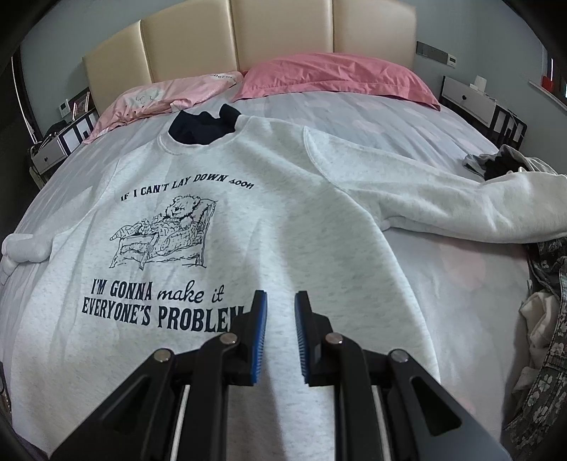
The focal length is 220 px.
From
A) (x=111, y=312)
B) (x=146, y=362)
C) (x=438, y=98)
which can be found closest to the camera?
(x=146, y=362)

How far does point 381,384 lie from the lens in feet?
0.20

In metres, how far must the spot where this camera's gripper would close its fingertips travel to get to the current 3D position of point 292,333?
0.03

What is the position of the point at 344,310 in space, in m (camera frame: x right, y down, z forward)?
(0.048, 0.054, 0.152)

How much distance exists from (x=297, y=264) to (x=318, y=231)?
3.9 cm

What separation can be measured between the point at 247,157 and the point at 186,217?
4.96 inches

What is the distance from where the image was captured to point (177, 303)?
171mm

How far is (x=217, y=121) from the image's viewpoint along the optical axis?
1.218 ft

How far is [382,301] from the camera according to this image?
0.14 metres

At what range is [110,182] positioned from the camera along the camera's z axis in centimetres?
30.6

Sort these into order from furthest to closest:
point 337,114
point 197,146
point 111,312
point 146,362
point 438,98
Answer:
1. point 438,98
2. point 337,114
3. point 197,146
4. point 111,312
5. point 146,362

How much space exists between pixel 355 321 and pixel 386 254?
54 mm

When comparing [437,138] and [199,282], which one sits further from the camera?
[437,138]

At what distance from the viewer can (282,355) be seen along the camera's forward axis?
0.13 metres

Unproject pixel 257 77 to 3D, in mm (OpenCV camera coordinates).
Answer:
(-74, -530, 575)

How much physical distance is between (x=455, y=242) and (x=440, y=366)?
13.8 centimetres

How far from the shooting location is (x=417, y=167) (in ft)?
0.86

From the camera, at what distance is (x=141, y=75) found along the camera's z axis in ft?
2.35

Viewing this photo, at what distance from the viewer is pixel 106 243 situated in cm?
22.5

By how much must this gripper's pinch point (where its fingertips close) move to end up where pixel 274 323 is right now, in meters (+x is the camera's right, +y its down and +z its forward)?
(-0.005, 0.023, 0.015)

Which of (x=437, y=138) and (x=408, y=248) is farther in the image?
(x=437, y=138)

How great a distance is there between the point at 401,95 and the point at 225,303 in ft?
2.61

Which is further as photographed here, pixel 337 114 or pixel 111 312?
pixel 337 114

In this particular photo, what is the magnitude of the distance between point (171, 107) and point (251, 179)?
0.60m

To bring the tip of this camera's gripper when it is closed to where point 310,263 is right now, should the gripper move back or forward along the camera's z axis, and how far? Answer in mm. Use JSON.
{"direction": "forward", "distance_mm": 56}

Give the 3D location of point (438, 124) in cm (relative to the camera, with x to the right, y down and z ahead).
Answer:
(43.7, -31.2, 42.2)

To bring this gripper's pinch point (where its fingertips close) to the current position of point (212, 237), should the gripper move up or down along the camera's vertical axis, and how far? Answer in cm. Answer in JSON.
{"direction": "up", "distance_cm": 3.6}
